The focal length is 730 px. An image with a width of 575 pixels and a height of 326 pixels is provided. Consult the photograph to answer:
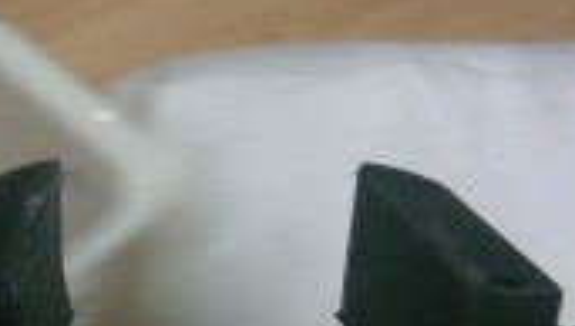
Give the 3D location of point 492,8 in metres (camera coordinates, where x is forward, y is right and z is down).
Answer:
(0.377, 0.094, -0.073)

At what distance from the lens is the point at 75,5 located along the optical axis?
1.016ft

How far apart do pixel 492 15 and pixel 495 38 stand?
1.8 centimetres

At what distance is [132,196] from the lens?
15.7 cm

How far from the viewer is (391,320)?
8.7 cm

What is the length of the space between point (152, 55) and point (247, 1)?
0.060 meters

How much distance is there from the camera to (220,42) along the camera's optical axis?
31.4 cm

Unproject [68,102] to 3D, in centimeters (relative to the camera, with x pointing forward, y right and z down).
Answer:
(16.6, -5.1, -1.4)

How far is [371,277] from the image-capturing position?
91mm

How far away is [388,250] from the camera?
89 mm

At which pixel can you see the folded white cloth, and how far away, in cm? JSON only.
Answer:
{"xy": [506, 136], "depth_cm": 20.5}

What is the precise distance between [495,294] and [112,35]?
0.255 m

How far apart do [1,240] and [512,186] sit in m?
0.146

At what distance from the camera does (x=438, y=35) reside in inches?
13.85

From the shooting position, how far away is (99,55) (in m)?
0.291
